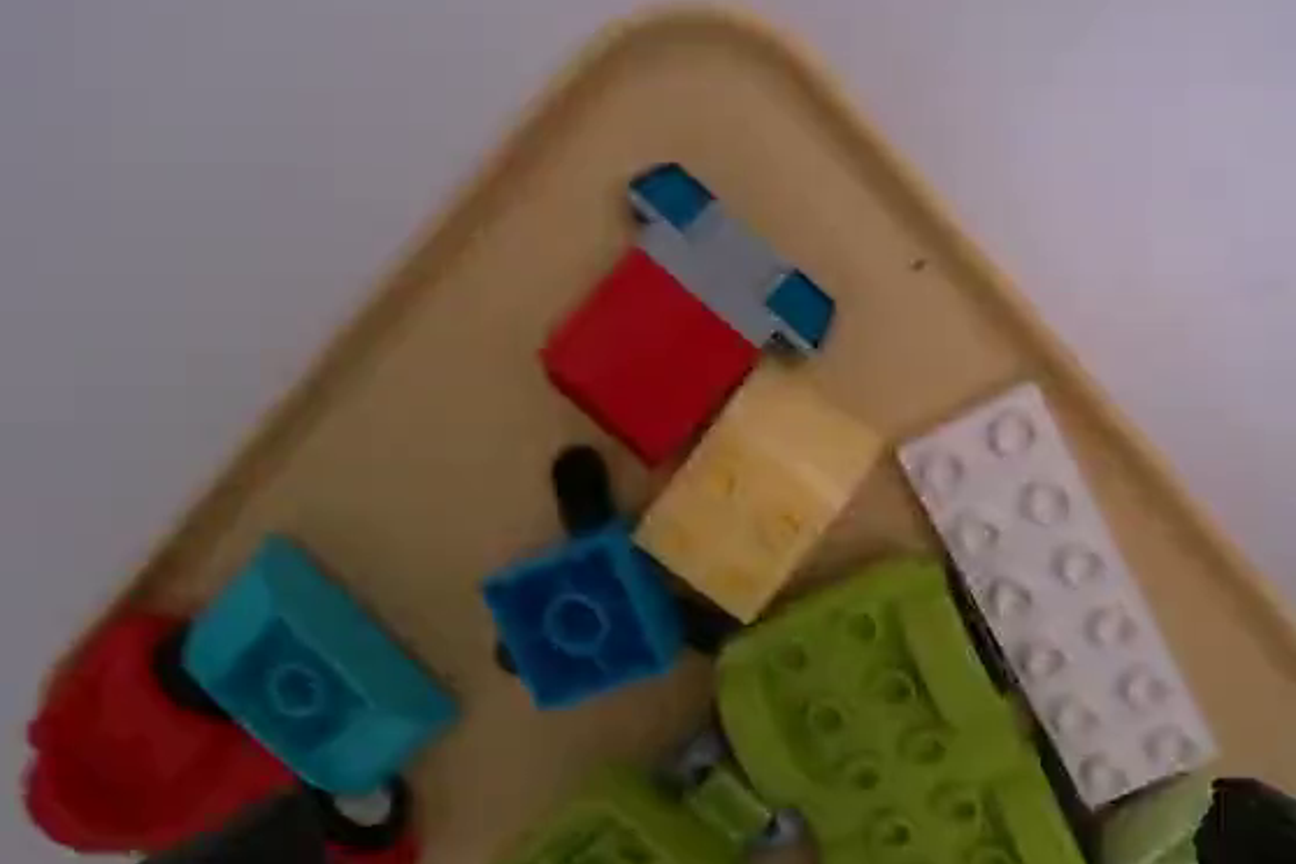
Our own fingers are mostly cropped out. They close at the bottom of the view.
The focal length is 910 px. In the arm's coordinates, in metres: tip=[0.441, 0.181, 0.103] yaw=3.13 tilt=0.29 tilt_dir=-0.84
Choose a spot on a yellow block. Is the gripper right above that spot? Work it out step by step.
Yellow block: at (781, 461)
Where the gripper would land: (868, 531)
Gap right in the picture ~ -0.016 m
Gap up in the picture ~ 0.020 m
Picture right, in the arm's axes = (cos(yaw), sin(yaw)) = (cos(3.13), sin(3.13)) = (-1.000, 0.012)
Picture up, in the arm's axes = (-sin(yaw), cos(yaw)) = (-0.012, -1.000)
Move = gap right * picture right + gap up * picture up = -0.016 * (-1.000, 0.012) + 0.020 * (-0.012, -1.000) = (0.016, -0.020) m
Target = tip + move = (0.441, 0.181) + (0.016, -0.020) = (0.457, 0.161) m
Distance to move = sqrt(0.016**2 + (-0.020)**2) = 0.026 m
Lined up (within 0.02 m)? 0.026 >= 0.02, so no
